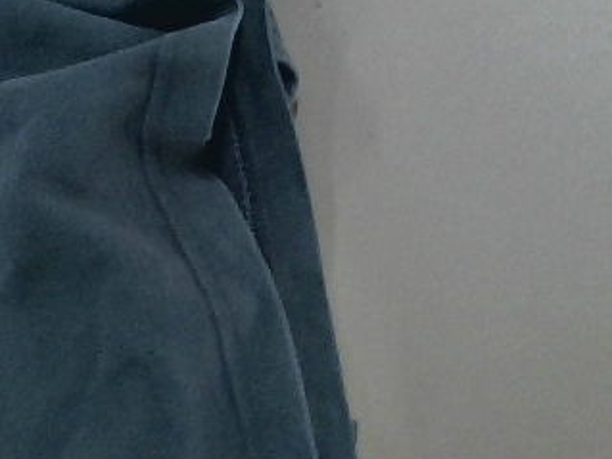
**Question:** What's the range from the camera to the spot at (238, 283)? Use a full sentence.
**Answer:** The spot at (238, 283) appears at a camera distance of 0.287 metres.

**Question:** distance from camera to the spot at (453, 290)? Use a full sentence.
**Answer:** In this image, the depth of the spot at (453, 290) is roughly 0.271 metres.

**Question:** Camera distance of the spot at (70, 392)? Use a full sentence.
**Answer:** The spot at (70, 392) sits 0.293 metres from the camera.

